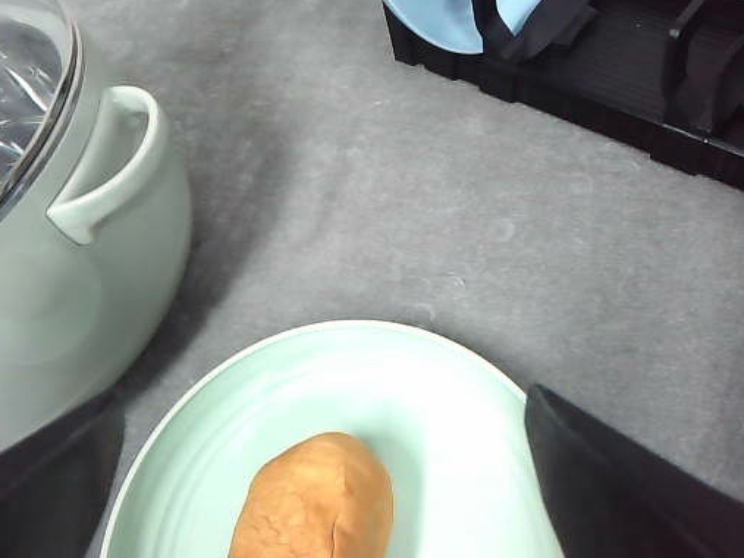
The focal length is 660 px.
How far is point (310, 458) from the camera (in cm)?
25.4
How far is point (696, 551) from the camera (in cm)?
7.7
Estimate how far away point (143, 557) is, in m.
0.292
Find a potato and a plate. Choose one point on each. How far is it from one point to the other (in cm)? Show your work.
Potato: pixel (310, 524), depth: about 23.7 cm
Plate: pixel (430, 386), depth: about 30.4 cm
Gap across the image: about 6.4 cm
Depth gap = 30.4 - 23.7 = 6.7 cm
Distance = sqrt(gap across the image^2 + depth gap^2) = sqrt(6.4^2 + 6.7^2) = 9.3 cm
